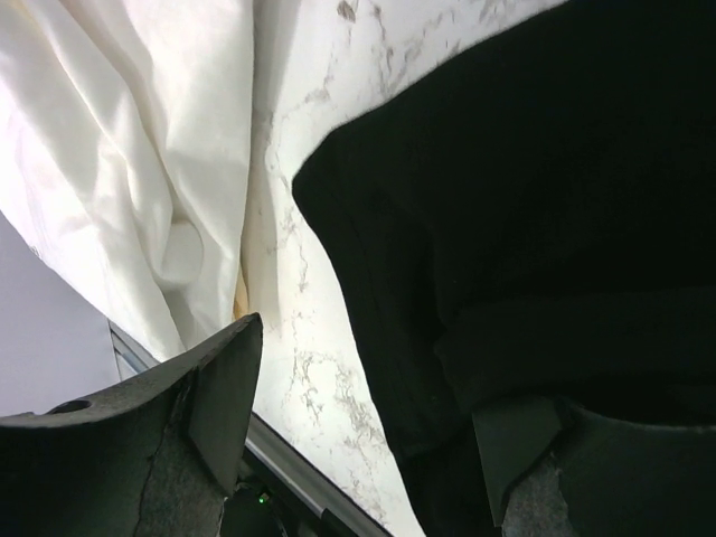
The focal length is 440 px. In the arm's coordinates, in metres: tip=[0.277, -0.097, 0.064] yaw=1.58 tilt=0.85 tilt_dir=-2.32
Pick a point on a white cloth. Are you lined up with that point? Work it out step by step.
White cloth: at (125, 94)
Going straight down, the gripper lands at: (422, 291)
Offset right in the image ≈ -0.129 m
Offset up in the image ≈ 0.077 m
Image right, in the arm's axes = (cos(yaw), sin(yaw)) = (cos(1.58), sin(1.58)) = (-0.009, 1.000)
Image up, in the arm's axes = (-sin(yaw), cos(yaw)) = (-1.000, -0.009)
Move = offset right × image right + offset up × image up = -0.129 × (-0.009, 1.000) + 0.077 × (-1.000, -0.009) = (-0.076, -0.130) m
New position = tip + move = (0.277, -0.097) + (-0.076, -0.130) = (0.201, -0.227) m
Distance to move = √((-0.076)² + (-0.130)²) = 0.151 m
Lined up (within 0.02 m)? 0.151 ≥ 0.02, so no
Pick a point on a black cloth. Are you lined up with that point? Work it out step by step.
Black cloth: at (512, 218)
Going straight down, the gripper lands at: (422, 291)
Offset right in the image ≈ 0.034 m
Offset up in the image ≈ 0.036 m
Image right, in the arm's axes = (cos(yaw), sin(yaw)) = (cos(1.58), sin(1.58)) = (-0.009, 1.000)
Image up, in the arm's axes = (-sin(yaw), cos(yaw)) = (-1.000, -0.009)
Move = offset right × image right + offset up × image up = 0.034 × (-0.009, 1.000) + 0.036 × (-1.000, -0.009) = (-0.036, 0.034) m
New position = tip + move = (0.277, -0.097) + (-0.036, 0.034) = (0.241, -0.063) m
Distance to move = √((-0.036)² + 0.034²) = 0.050 m
Lined up (within 0.02 m)? 0.050 ≥ 0.02, so no
